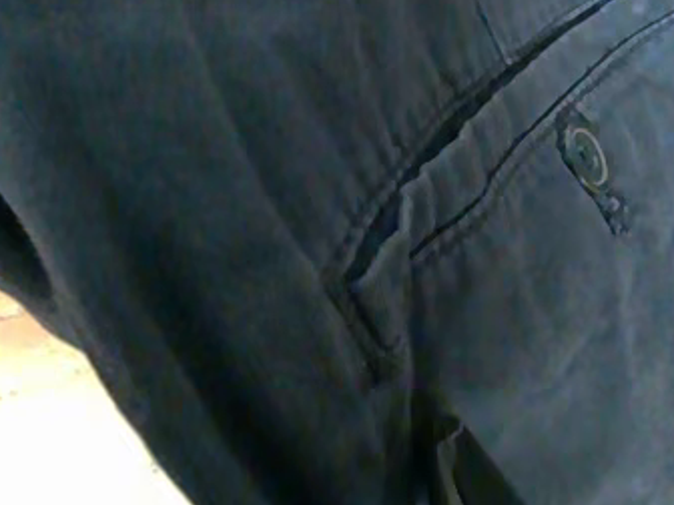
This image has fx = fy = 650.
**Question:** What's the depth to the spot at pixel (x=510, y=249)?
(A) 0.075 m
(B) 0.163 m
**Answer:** (B)

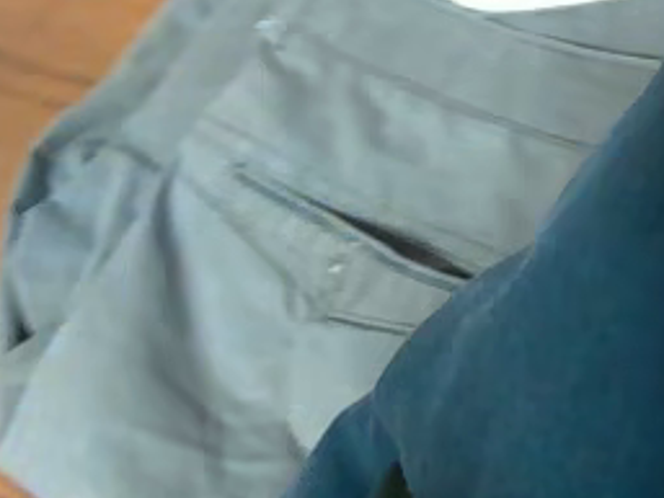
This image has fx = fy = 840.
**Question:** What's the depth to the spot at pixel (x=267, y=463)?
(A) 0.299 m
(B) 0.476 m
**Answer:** (A)

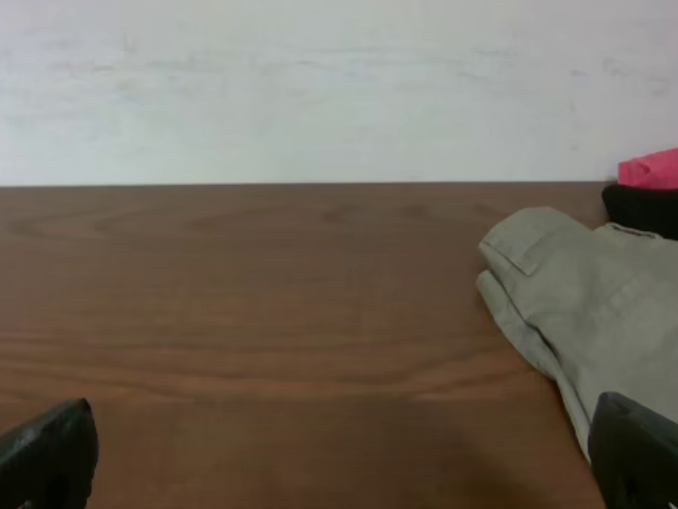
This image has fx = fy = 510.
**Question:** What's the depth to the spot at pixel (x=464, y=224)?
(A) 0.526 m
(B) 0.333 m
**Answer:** (A)

